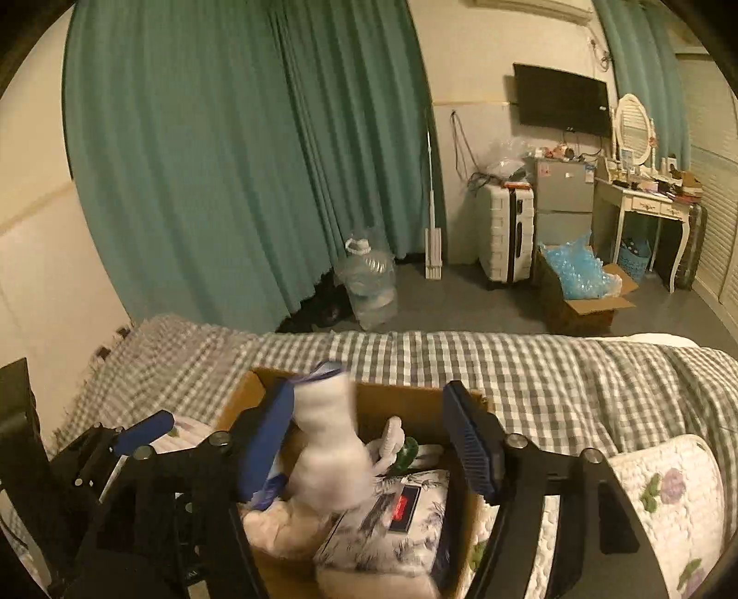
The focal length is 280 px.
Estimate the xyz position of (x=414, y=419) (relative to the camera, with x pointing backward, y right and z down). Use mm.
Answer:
(-234, 40, 97)

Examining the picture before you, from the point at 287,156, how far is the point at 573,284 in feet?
5.715

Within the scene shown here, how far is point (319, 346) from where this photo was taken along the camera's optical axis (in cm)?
43.1

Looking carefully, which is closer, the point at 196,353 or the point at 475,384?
the point at 475,384

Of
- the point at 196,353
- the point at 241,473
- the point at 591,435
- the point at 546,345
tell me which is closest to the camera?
the point at 241,473

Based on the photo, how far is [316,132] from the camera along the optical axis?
1.655 meters

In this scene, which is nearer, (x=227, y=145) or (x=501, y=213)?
(x=227, y=145)

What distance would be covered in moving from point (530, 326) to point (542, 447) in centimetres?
127.0

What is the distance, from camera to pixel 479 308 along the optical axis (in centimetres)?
152.7

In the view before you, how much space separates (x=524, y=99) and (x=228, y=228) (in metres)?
1.818

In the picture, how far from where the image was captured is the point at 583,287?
104.3cm

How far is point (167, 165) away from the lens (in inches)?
29.45

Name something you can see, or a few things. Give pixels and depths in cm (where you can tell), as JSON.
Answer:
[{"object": "sock", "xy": [332, 452]}, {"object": "box", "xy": [415, 401], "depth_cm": 21.8}, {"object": "checked blanket", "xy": [508, 369], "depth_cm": 31.9}, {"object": "flowered quilt", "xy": [660, 498]}, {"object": "water jug", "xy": [369, 286]}, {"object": "patterned pack", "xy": [392, 525]}]

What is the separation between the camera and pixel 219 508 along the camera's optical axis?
5.0 cm

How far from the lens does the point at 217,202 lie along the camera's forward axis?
1040 mm

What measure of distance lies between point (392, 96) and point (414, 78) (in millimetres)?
204

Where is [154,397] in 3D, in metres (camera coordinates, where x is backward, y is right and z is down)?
(-0.362, -0.360, 0.149)

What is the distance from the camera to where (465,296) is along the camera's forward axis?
1642mm
